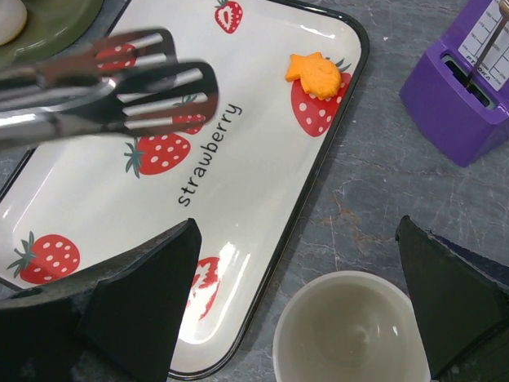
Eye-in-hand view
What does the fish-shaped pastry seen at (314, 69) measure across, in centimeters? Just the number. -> 3.7
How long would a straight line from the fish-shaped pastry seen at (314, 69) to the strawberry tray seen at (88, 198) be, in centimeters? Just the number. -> 24.3
